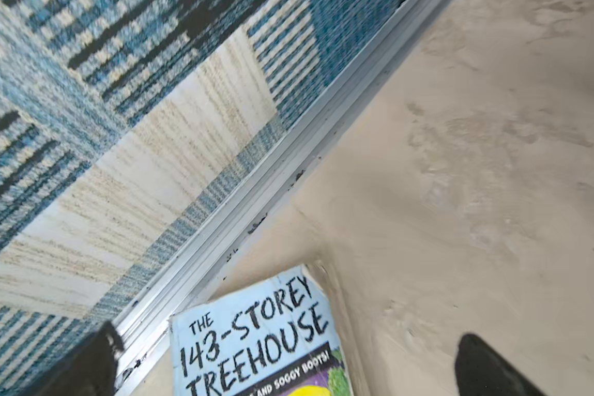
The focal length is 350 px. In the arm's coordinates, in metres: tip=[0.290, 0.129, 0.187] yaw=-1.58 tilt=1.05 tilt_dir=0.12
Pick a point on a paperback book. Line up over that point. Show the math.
Paperback book: at (264, 393)
Going straight down, the gripper lands at: (332, 376)
Gap right in the picture ~ -0.044 m
Gap up in the picture ~ -0.007 m
Picture right, in the arm's axes = (cos(yaw), sin(yaw)) = (cos(-1.58), sin(-1.58)) = (-0.009, -1.000)
Picture up, in the arm's axes = (-sin(yaw), cos(yaw)) = (1.000, -0.009)
Move = gap right * picture right + gap up * picture up = -0.044 * (-0.009, -1.000) + (-0.007) * (1.000, -0.009) = (-0.007, 0.044) m
Target = tip + move = (0.290, 0.129) + (-0.007, 0.044) = (0.283, 0.173) m
Length of the move = sqrt((-0.007)**2 + 0.044**2) = 0.045 m
Lined up before the move (within 0.02 m)? 0.045 >= 0.02, so no
